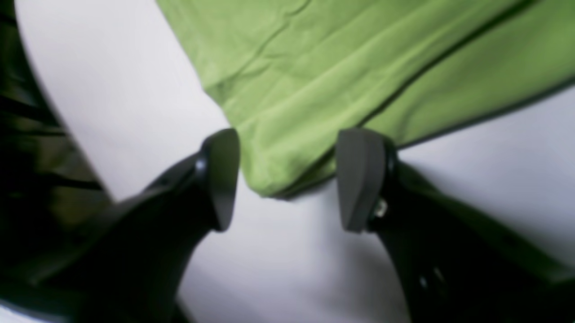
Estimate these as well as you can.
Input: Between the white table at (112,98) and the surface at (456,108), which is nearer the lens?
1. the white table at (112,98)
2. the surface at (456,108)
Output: 2
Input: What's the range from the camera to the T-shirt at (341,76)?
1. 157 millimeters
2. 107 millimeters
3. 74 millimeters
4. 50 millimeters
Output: 1
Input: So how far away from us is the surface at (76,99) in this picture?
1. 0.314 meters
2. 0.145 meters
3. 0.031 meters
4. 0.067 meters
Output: 1
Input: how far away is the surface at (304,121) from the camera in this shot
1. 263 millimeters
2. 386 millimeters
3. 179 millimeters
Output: 3
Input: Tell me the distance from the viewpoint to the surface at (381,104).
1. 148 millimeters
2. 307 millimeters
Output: 1
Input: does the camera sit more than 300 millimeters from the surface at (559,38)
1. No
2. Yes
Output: 1
